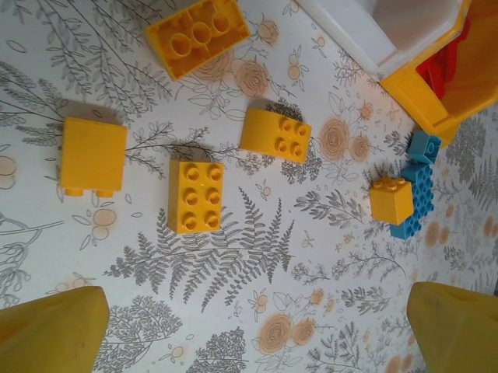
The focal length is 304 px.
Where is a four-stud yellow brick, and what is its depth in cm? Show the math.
Position in the image: (276, 134)
Edges: (271, 155), (281, 114)
Span in the image = √((281 - 271)² + (155 - 114)²) = 42 px
Actual span ≈ 3.2 cm
Distance = focal length · actual span / span in the image = 304 · 3.2 / 42 = 23.2 cm
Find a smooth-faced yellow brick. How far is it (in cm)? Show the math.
Position in the image: (92, 154)
Edges: (89, 189), (96, 122)
Span in the image = √((96 - 89)² + (189 - 122)²) = 67 px
Actual span ≈ 3.7 cm
Distance = focal length · actual span / span in the image = 304 · 3.7 / 67 = 16.8 cm
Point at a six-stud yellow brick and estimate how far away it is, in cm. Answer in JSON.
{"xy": [195, 197], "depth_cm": 19.6}
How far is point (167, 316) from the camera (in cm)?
22.3
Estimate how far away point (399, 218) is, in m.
0.324
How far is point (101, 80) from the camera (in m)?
0.176
